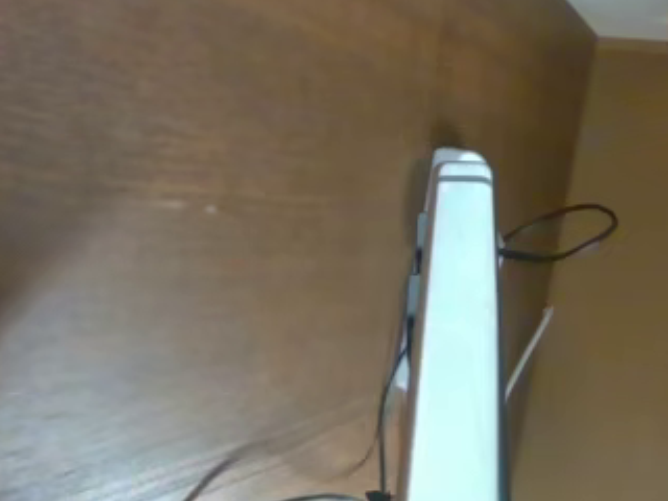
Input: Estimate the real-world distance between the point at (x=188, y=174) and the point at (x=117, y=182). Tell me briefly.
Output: About 3.9 cm.
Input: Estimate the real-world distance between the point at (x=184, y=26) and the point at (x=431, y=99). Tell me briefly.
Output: About 24.3 cm.
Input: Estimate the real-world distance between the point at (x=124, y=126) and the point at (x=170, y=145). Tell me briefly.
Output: About 2.5 cm.
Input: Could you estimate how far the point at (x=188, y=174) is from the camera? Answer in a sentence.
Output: It's about 34.9 cm away.
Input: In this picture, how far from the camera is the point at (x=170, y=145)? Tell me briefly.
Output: Approximately 33.7 cm.
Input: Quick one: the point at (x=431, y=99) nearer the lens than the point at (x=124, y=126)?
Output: No
